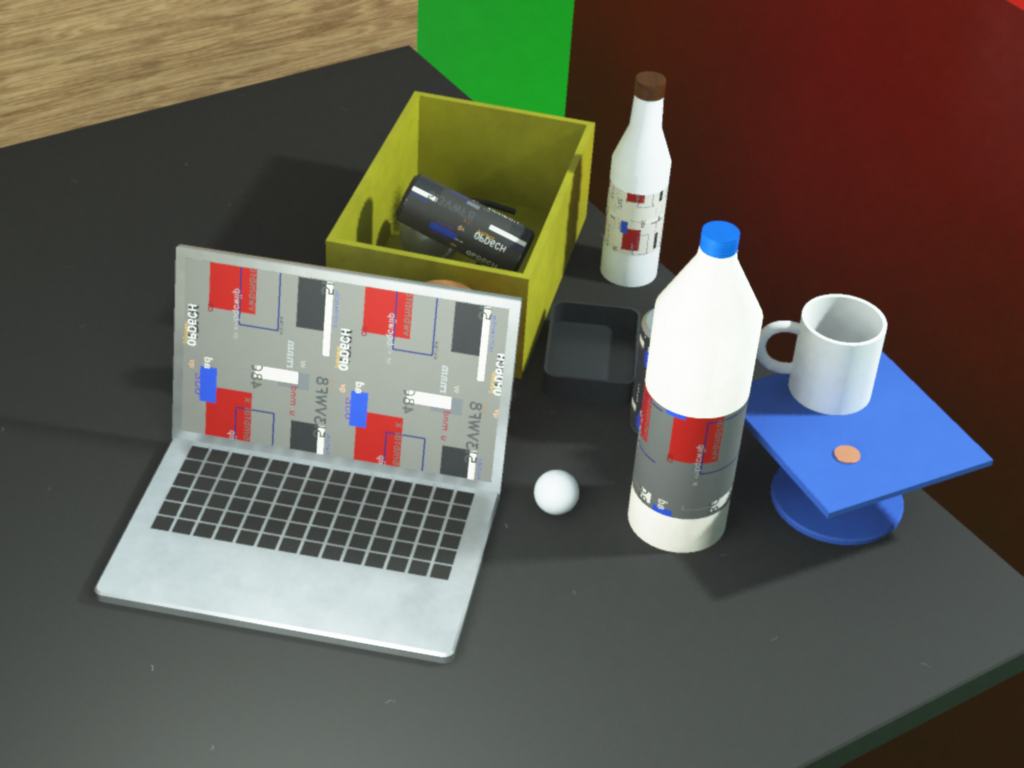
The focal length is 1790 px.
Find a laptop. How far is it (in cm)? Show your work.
Position in the image: (324, 455)
Edges: (280, 633), (346, 270)
Size in the image = sqrt((346 - 280)^2 + (633 - 270)^2) = 369 px
Physical size ≈ 31.6 cm
Depth = focal length * physical size / size in the image = 1790 * 31.6 / 369 = 153.3 cm
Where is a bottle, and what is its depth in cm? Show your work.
Position in the image: (637, 190)
Edges: (610, 175), (667, 182)
Size in the image = sqrt((667 - 610)^2 + (182 - 175)^2) = 57 px
Physical size ≈ 5.9 cm
Depth = focal length * physical size / size in the image = 1790 * 5.9 / 57 = 185.3 cm
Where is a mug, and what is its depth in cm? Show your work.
Position in the image: (828, 362)
Edges: (805, 406), (831, 295)
Size in the image = sqrt((831 - 805)^2 + (406 - 295)^2) = 114 px
Physical size ≈ 10.2 cm
Depth = focal length * physical size / size in the image = 1790 * 10.2 / 114 = 160.2 cm
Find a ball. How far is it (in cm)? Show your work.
Position in the image: (556, 492)
Edges: (534, 492), (578, 492)
Size in the image = 578 - 534 = 44 px
Physical size ≈ 3.9 cm
Depth = focal length * physical size / size in the image = 1790 * 3.9 / 44 = 158.7 cm
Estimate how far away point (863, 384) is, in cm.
157.8
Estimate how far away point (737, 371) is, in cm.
145.9
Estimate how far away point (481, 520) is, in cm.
157.9
